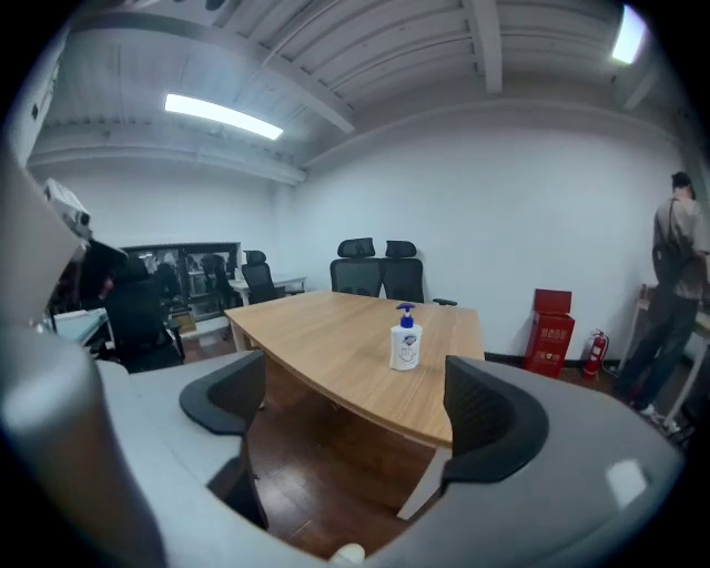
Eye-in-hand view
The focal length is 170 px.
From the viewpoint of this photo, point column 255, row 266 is one hundred forty-three centimetres away.
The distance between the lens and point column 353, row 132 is one hundred forty-four centimetres.
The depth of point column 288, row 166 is one hundred eighty-eight centimetres.
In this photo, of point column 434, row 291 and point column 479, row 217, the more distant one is point column 434, row 291.
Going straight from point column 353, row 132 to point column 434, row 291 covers one hundred eighty-two centimetres.
